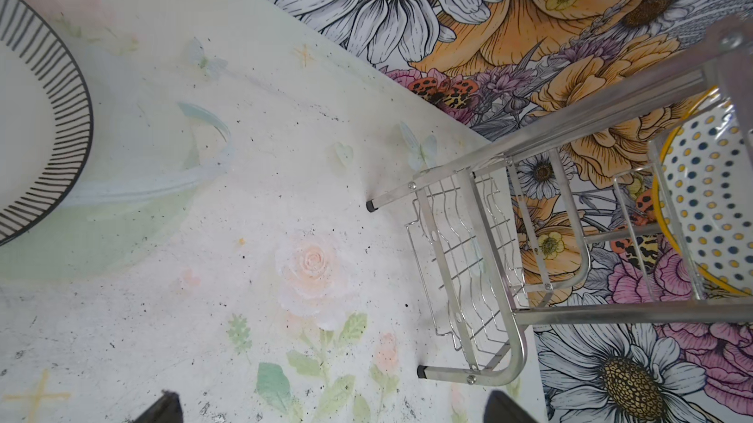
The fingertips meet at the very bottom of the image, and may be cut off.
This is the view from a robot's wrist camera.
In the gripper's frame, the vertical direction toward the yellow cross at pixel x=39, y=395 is down.
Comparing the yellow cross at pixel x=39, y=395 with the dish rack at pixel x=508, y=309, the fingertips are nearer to the yellow cross.
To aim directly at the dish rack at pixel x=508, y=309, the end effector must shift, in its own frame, down.
